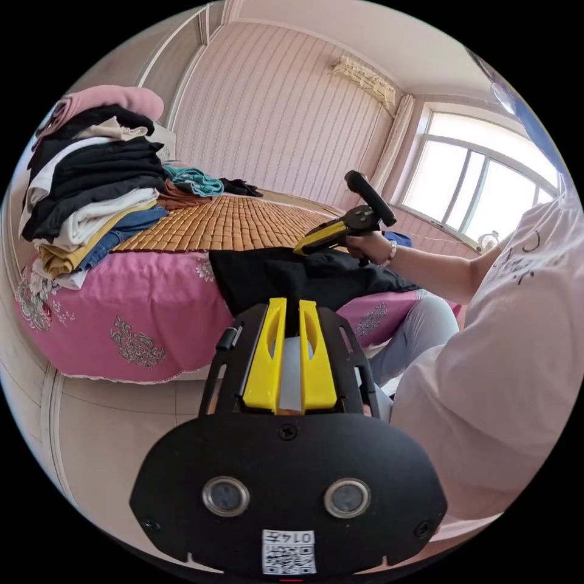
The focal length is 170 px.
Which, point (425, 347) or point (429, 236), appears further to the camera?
point (429, 236)

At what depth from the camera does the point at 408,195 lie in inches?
97.99

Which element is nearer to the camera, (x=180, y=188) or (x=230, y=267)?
(x=230, y=267)

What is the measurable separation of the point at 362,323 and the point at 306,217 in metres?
0.78

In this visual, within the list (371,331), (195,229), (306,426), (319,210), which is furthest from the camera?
(319,210)

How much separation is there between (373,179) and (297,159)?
1513 mm

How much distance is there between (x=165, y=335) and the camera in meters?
0.36

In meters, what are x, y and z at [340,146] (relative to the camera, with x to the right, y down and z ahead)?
(0.820, -2.706, 2.281)

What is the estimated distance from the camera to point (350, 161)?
2.51m

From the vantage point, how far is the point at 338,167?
101.10 inches

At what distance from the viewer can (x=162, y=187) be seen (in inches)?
20.75

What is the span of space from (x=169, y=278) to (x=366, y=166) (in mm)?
3807

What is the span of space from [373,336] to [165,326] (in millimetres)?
875

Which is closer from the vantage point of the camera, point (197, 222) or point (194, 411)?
point (197, 222)

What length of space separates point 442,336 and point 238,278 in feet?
2.54

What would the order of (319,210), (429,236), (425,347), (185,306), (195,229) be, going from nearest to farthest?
(185,306) → (195,229) → (425,347) → (319,210) → (429,236)

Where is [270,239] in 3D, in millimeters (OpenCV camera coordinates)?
(-83, -196, 553)

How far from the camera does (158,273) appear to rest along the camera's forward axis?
306 millimetres

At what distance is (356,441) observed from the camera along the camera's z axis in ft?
0.14

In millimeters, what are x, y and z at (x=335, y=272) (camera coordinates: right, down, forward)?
(114, -73, 473)

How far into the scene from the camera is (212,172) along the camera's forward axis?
208.4 cm

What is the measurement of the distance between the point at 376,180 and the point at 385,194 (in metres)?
0.33

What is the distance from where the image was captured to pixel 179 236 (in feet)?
1.32
